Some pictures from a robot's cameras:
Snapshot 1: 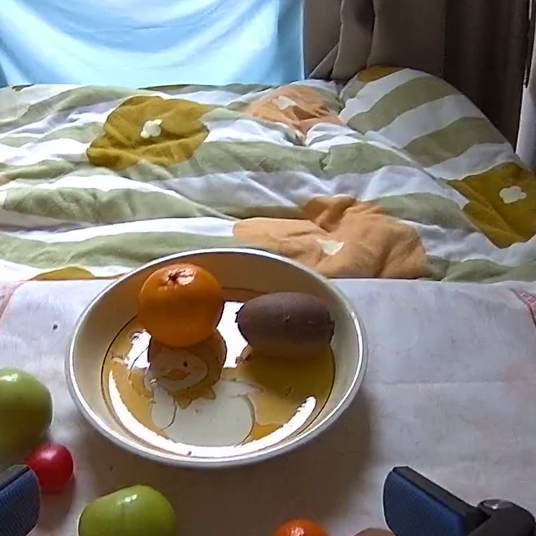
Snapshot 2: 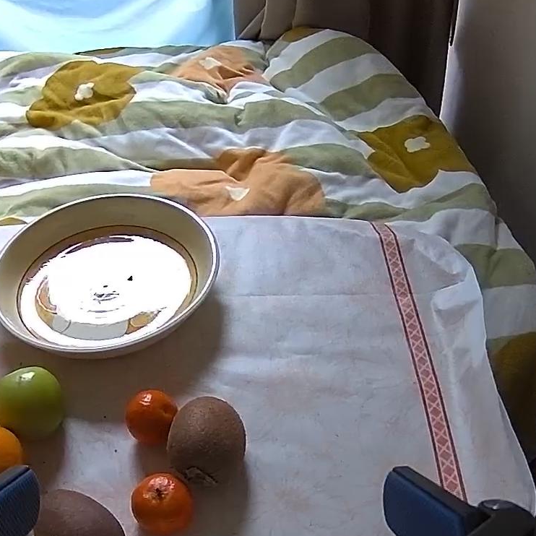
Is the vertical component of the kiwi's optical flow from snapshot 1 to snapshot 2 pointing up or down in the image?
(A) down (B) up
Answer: A
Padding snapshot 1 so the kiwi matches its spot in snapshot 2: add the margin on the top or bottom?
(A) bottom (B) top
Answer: B
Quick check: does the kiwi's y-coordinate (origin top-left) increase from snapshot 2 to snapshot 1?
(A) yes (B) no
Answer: B
